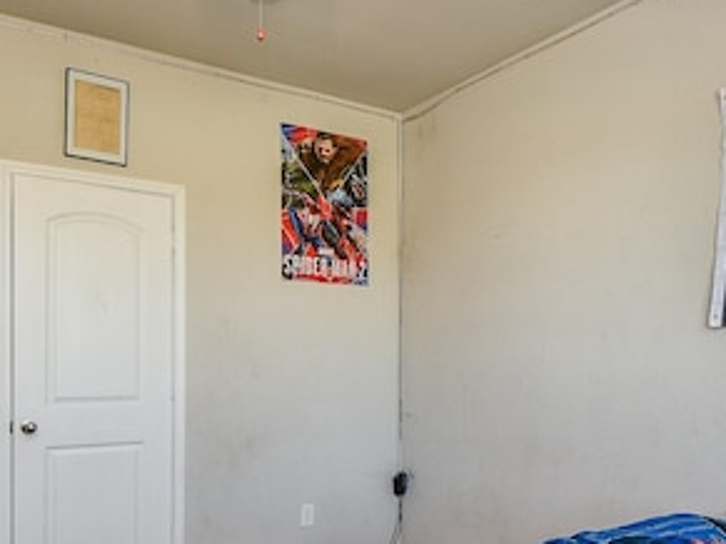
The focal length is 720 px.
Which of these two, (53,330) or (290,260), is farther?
(290,260)

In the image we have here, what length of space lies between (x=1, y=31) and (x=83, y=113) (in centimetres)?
44

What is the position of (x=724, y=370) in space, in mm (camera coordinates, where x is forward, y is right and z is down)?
(2522, 1292, 358)

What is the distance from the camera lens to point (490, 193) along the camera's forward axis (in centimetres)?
368

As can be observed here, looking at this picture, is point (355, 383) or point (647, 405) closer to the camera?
point (647, 405)

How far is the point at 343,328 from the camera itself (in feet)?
13.3

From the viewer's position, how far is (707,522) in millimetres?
2211

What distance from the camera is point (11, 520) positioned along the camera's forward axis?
3.09 m

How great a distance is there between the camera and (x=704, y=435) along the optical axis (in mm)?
2561

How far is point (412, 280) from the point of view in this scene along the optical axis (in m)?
4.18

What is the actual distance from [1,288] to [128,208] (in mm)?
668

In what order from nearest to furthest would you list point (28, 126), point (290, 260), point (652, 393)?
1. point (652, 393)
2. point (28, 126)
3. point (290, 260)

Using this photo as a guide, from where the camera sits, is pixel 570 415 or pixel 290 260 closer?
pixel 570 415

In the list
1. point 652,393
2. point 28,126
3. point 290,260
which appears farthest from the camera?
point 290,260

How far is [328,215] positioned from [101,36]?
4.55 ft

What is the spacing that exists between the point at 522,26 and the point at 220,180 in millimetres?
1611

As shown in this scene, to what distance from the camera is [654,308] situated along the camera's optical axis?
2793 mm

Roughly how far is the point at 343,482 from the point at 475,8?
2483mm

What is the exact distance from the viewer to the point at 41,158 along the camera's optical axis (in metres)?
3.31

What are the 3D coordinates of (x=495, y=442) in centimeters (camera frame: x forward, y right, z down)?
(350, 66, 86)

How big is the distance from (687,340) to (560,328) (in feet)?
2.06

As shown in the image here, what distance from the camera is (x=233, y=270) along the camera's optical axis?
147 inches

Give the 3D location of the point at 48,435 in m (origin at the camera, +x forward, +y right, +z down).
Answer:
(3.20, -1.40, 0.74)
